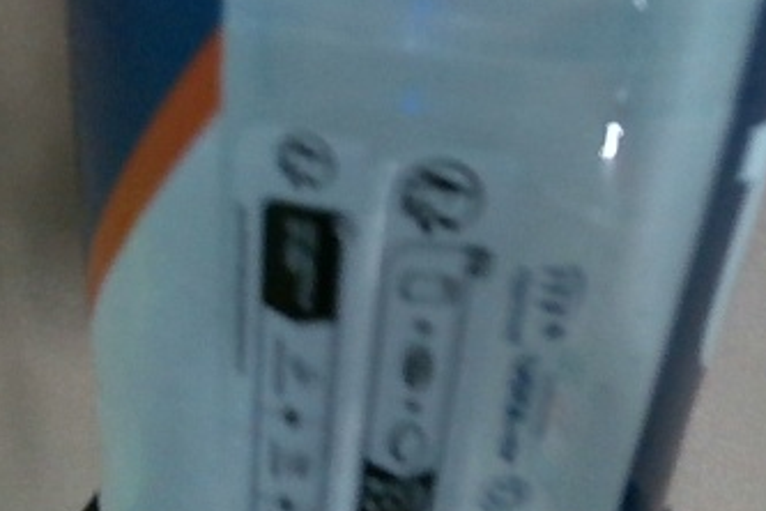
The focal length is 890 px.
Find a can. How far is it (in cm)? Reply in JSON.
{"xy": [435, 63], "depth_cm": 7.8}
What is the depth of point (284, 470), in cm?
9.2
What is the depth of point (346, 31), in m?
0.08
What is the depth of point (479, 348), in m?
0.09
